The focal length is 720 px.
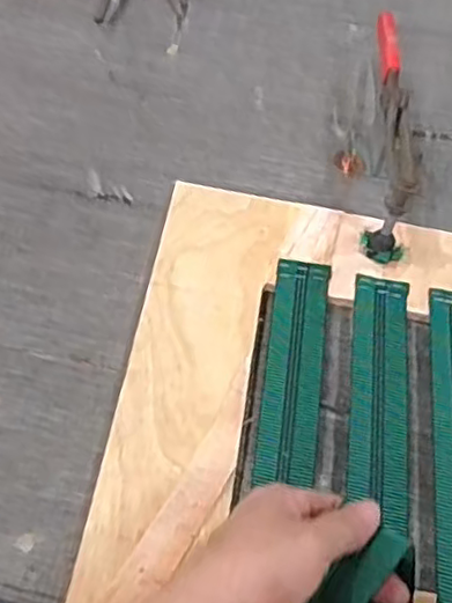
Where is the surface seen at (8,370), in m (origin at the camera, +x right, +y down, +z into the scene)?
(-0.181, 0.057, 0.598)

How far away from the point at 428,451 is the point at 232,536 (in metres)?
0.226

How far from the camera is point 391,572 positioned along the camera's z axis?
453mm

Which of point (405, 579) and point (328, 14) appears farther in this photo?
point (328, 14)

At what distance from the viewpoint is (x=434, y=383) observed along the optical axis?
61.8cm

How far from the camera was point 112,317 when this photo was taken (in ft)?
2.066

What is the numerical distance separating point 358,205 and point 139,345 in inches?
10.73

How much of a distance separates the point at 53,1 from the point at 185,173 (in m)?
0.328

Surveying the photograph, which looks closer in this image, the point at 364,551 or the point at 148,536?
the point at 364,551

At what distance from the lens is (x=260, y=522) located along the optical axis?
43.0cm

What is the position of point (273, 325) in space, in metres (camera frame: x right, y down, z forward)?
(0.040, 0.020, 0.627)

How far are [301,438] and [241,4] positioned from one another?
1.928ft

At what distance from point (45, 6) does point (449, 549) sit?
74.2 cm

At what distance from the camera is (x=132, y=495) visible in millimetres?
539

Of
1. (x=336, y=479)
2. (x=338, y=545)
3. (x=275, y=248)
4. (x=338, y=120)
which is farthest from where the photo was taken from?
(x=338, y=120)

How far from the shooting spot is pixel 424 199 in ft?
2.417

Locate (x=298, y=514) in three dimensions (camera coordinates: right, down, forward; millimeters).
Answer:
(43, 126, 445)

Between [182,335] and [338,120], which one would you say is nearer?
[182,335]

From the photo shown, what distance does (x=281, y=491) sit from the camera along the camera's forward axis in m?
0.463

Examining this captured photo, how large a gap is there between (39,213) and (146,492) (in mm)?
295

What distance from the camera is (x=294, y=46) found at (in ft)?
2.842

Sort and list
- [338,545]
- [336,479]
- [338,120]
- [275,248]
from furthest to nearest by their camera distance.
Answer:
[338,120]
[275,248]
[336,479]
[338,545]

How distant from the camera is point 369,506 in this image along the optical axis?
46.7 centimetres
